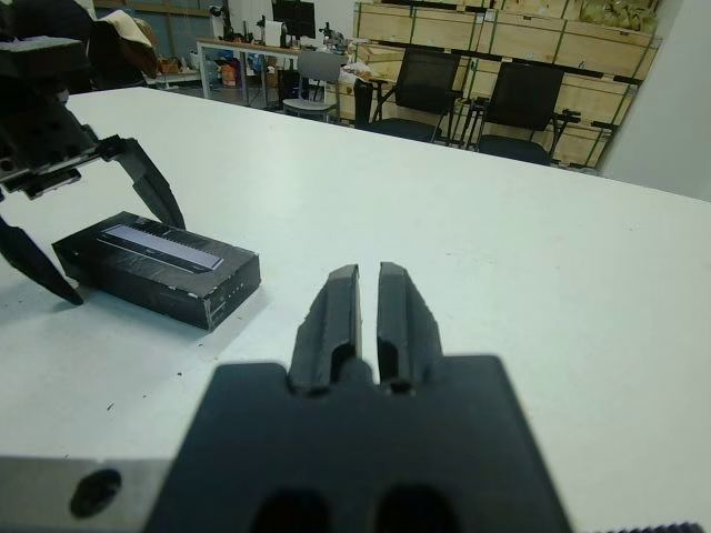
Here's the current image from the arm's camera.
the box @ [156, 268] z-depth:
207mm.
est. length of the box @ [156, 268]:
127mm.
